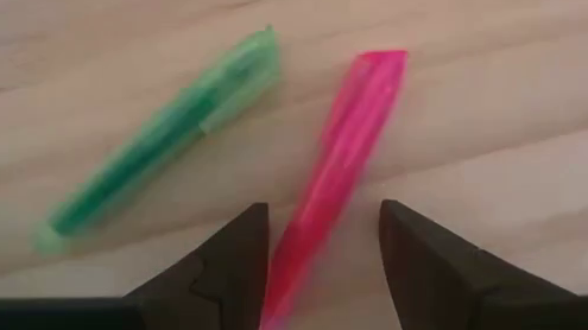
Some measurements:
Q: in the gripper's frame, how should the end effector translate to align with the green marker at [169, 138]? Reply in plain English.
Translate 4.6 cm to the left and 2.1 cm up.
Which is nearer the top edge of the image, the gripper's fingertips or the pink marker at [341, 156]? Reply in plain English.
The pink marker at [341, 156] is closer to the top edge than the gripper's fingertips.
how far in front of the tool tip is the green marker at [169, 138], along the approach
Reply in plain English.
I'd say 0.8 cm.
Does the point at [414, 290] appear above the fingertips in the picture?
No.
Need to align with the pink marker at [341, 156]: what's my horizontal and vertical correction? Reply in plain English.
You'd go 0.3 cm to the right and 1.7 cm up.
